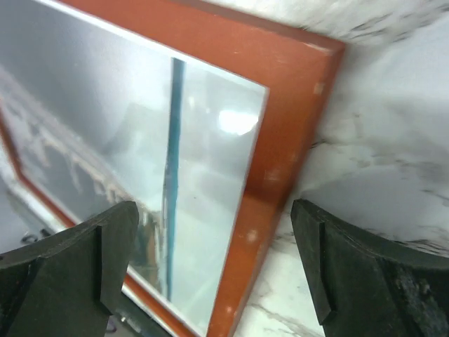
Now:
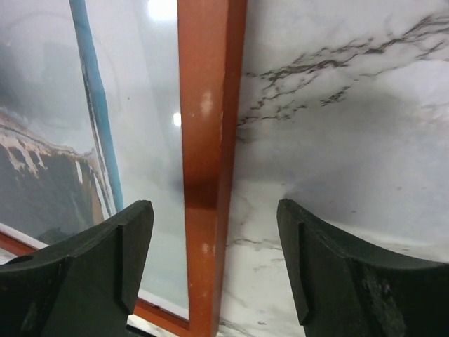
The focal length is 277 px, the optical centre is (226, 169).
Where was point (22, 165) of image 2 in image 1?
[103, 192]
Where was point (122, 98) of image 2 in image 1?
[190, 186]
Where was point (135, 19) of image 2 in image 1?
[212, 149]
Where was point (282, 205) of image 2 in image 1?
on the gripper
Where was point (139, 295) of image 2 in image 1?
[168, 307]
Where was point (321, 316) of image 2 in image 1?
on the gripper
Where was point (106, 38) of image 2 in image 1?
[187, 149]
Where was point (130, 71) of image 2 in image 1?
[200, 175]
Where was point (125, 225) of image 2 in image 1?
on the gripper
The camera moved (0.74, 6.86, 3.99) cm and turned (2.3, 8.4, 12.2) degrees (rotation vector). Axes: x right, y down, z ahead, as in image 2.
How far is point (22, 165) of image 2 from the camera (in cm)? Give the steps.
Match in image 1: (103, 192)
Lens distortion: small
With the camera's turn undone = (103, 192) rotated by (-2.3, -8.4, -12.2) degrees = (60, 238)
Shift in y = 238 - 165 = 73 px
Pixels from centre = 238 - 169 = 69 px
Depth = (focal length * move down - pixels from centre * move ahead) / shift = (277 * 6.86 - 69 * 3.99) / 73 = (1900.22 - 275.31) / 73 = 1624.91 / 73 = 22.3 cm
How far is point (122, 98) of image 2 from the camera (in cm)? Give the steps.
Match in image 1: (190, 186)
Lens distortion: small
With the camera's turn undone = (190, 186) rotated by (-2.3, -8.4, -12.2) degrees = (154, 210)
Shift in y = 210 - 98 = 112 px
Pixels from centre = 210 - 169 = 41 px
Depth = (focal length * move down - pixels from centre * move ahead) / shift = (277 * 6.86 - 41 * 3.99) / 112 = (1900.22 - 163.59) / 112 = 1736.63 / 112 = 15.5 cm
